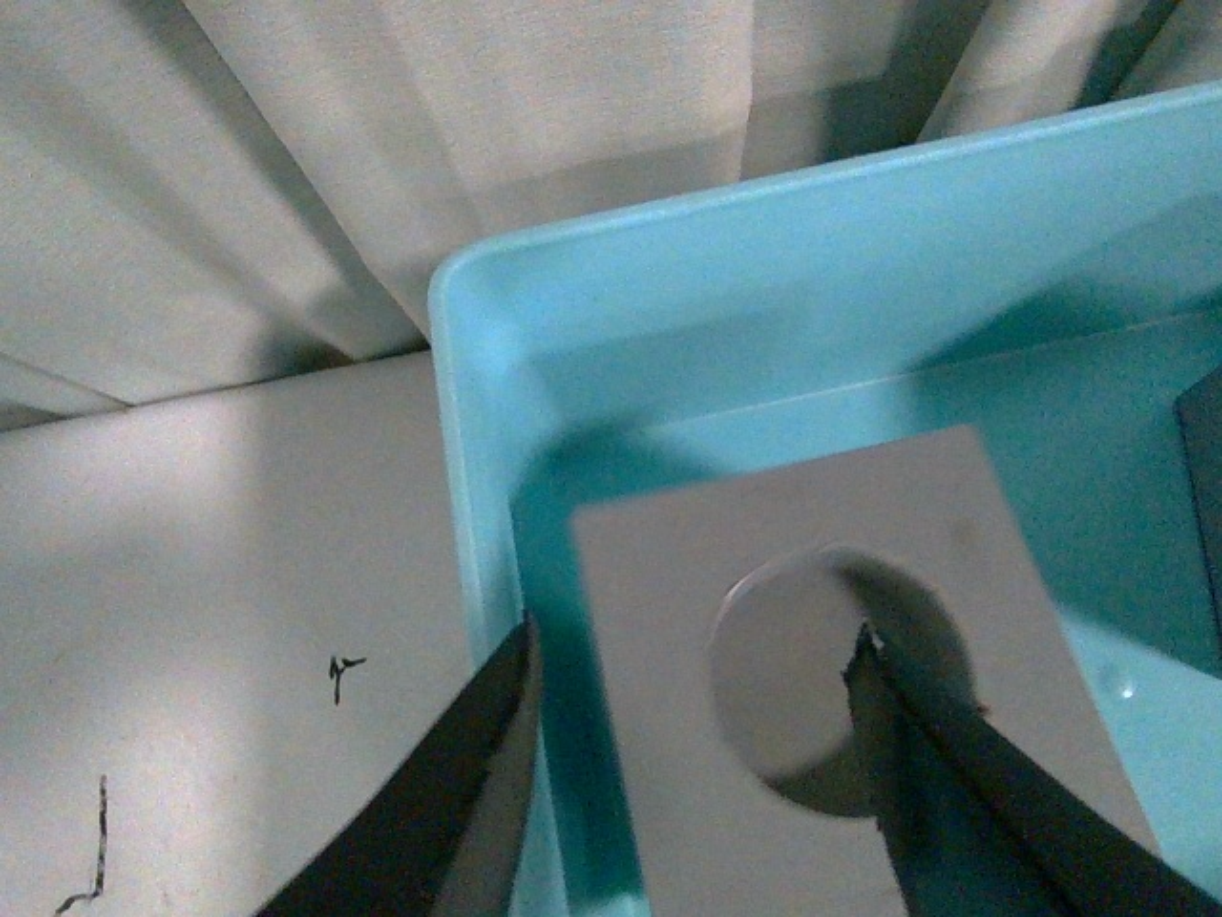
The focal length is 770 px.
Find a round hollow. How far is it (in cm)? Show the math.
Location: (791, 619)
Opposite edges: (747, 765), (910, 573)
Apparent span = sqrt((910 - 747)^2 + (765 - 573)^2) = 252 px
Physical span ≈ 4.9 cm
Distance = focal length * physical span / apparent span = 770 * 4.9 / 252 = 15.0 cm
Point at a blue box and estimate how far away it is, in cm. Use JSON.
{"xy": [1016, 281], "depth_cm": 22.1}
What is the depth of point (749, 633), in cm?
15.4
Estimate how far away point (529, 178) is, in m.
0.184
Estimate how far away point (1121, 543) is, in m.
0.235
